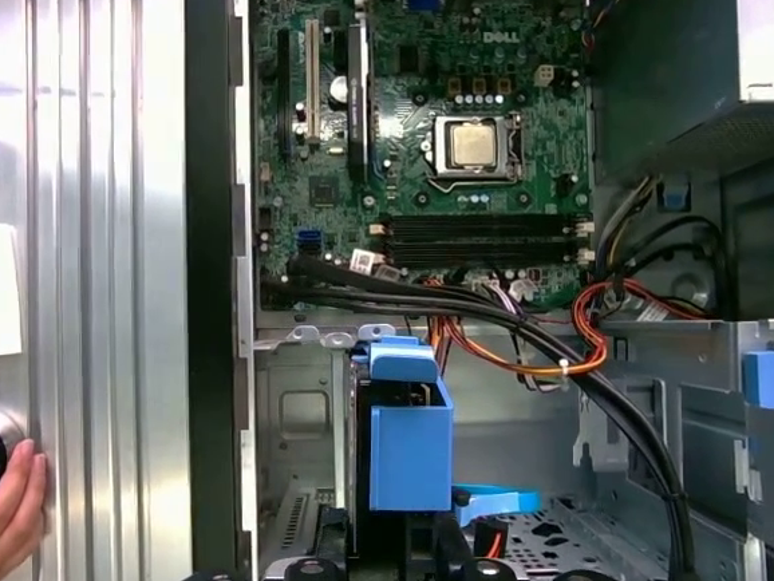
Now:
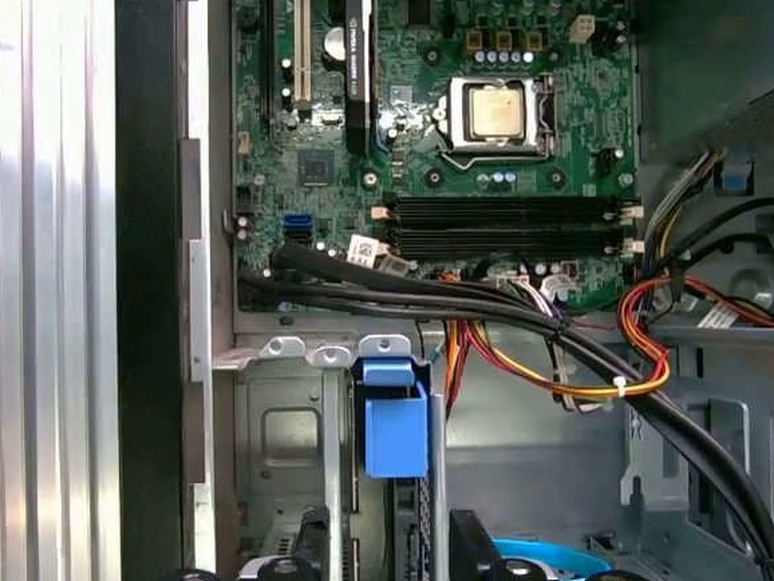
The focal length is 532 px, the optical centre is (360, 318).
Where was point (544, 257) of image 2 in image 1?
[513, 264]
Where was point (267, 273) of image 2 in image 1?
[284, 279]
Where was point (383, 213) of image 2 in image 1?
[379, 229]
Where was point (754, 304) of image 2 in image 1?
[691, 303]
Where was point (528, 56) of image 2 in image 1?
[499, 98]
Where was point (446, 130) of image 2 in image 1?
[431, 160]
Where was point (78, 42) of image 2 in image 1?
[126, 87]
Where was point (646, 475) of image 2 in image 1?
[593, 442]
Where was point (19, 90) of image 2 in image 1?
[78, 127]
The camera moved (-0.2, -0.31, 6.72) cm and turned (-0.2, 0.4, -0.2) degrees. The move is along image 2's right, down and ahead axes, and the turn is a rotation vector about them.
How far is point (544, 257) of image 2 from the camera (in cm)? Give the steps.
Same point in image 1: (513, 264)
Lens distortion: small
Without the rotation = (513, 264) rotated by (0.2, -0.4, 0.2) degrees = (509, 263)
Shift in x = 509 - 544 = -35 px
Pixels from centre = 509 - 360 = 149 px
Depth = (focal length * move right - pixels from centre * move ahead) / shift = (532 * (-0.2) - 149 * 6.72) / (-35) = (-106.4 - 1001.28) / (-35) = -1107.68 / (-35) = 31.6 cm
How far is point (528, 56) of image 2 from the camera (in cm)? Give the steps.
Same point in image 1: (499, 98)
Lens distortion: small
Without the rotation = (499, 98) rotated by (0.2, -0.4, 0.2) degrees = (496, 97)
Shift in y = 97 - 56 = 41 px
Pixels from centre = 97 - 318 = -221 px
Depth = (focal length * move down - pixels from centre * move ahead) / shift = (532 * (-0.31) - (-221) * 6.72) / 41 = (-164.92 - (-1485.12)) / 41 = 1320.2 / 41 = 32.2 cm
